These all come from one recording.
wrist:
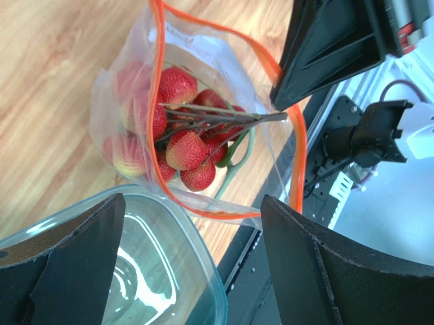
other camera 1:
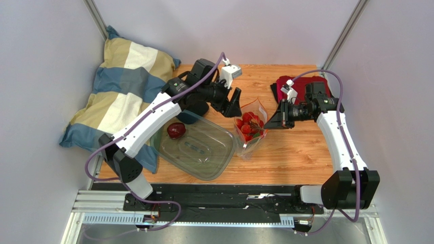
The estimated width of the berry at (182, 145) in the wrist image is 35 mm.
